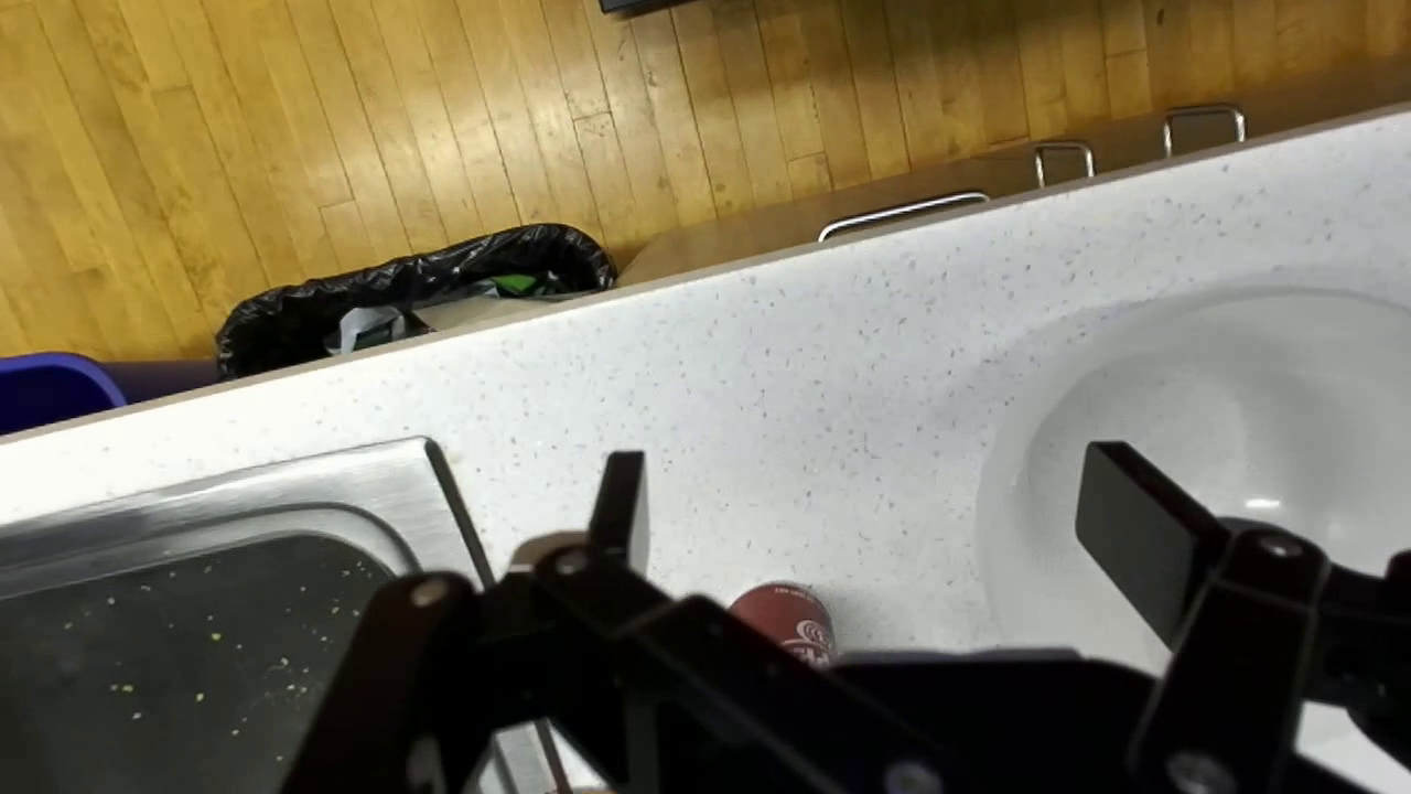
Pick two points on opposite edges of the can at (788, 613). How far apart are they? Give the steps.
True span ≈ 4.9 cm
Endpoints: (751, 588), (835, 645)
Apparent span = √((835 − 751)² + (645 − 588)²) = 102 px
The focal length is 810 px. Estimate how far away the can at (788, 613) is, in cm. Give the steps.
Depth = focal length × true span / apparent span = 810 × 4.9 / 102 = 38.9 cm
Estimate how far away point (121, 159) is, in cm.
117.5
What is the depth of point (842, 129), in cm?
115.6
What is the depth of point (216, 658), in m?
0.47
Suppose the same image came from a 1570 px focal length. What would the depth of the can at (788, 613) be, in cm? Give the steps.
Depth = focal length × true span / apparent span = 1570 × 4.9 / 102 = 75.4 cm
